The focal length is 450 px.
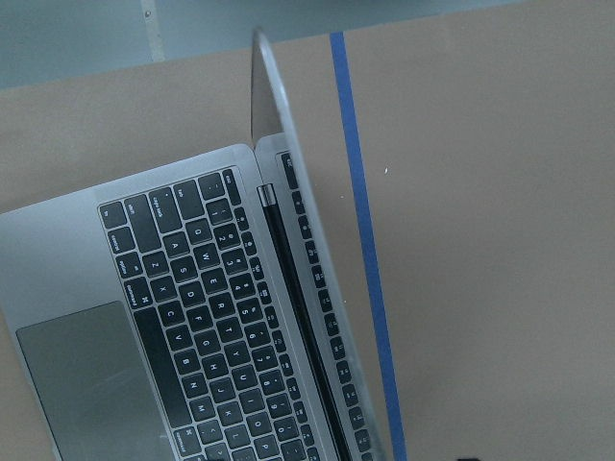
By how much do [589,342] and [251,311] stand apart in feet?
0.860

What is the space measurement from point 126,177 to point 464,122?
25.3cm

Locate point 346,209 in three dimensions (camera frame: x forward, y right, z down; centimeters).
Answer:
(34.1, 3.0, -1.7)

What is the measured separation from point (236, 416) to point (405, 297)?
15.6cm

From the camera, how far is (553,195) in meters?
0.336

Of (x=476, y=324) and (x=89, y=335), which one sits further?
(x=476, y=324)

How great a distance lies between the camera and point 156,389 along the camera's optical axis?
32.7 centimetres

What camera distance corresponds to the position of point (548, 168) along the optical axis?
13.16 inches

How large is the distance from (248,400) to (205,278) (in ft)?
0.322

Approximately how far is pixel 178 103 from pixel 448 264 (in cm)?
23.9

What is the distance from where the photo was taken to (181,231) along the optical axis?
322 millimetres

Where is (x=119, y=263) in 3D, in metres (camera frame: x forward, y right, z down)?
(0.320, -0.135, 0.022)

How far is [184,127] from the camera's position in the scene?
334 millimetres

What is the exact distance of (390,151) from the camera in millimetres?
336

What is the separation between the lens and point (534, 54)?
32.8 cm

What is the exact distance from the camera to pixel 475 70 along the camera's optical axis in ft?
1.081

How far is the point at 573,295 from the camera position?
34.2 cm

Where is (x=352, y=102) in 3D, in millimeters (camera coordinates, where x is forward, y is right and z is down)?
(334, 34, -98)

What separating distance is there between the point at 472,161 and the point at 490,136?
0.074 feet

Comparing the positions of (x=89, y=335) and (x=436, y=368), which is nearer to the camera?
(x=89, y=335)
